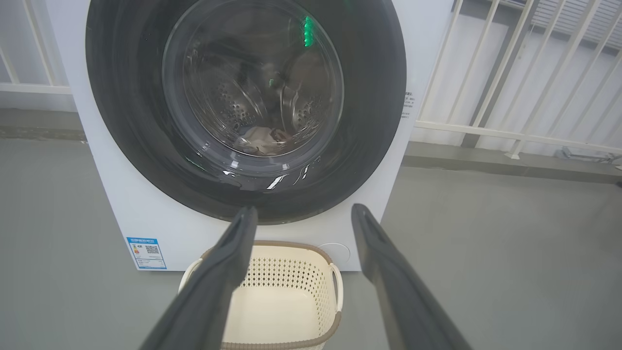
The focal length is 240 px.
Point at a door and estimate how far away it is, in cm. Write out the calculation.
Location: (370, 121)
Endpoints: (100, 112), (401, 112)
Size in the image = 401 - 100 = 301 px
Actual size: about 42.9 cm
Distance = focal length * actual size / size in the image = 240 * 42.9 / 301 = 34.2 cm
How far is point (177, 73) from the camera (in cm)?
36.4
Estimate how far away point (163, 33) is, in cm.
31.5
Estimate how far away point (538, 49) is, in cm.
120.1
